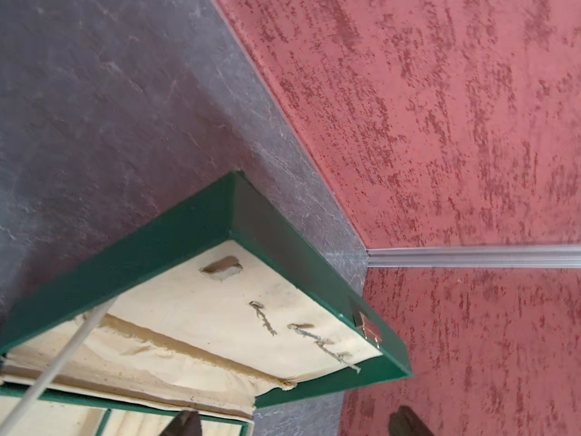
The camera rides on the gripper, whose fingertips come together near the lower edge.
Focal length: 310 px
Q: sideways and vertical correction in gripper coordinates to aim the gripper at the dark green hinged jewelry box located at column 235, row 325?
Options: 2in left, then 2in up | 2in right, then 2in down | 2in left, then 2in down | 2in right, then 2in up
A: 2in left, then 2in down
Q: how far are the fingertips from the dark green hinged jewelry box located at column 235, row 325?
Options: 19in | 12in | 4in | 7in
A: 4in
